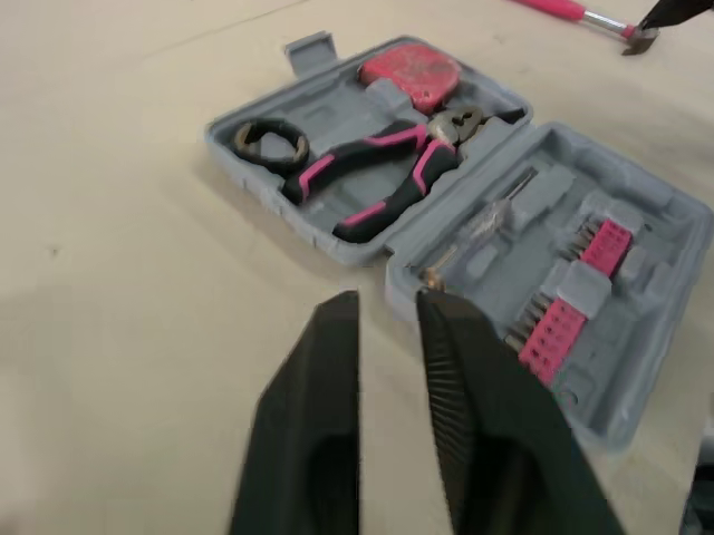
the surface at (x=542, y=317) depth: 19.8 centimetres
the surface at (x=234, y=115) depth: 25.0 centimetres
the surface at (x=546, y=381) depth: 18.0 centimetres
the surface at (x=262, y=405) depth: 6.9 centimetres
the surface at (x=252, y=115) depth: 25.6 centimetres
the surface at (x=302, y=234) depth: 21.3 centimetres
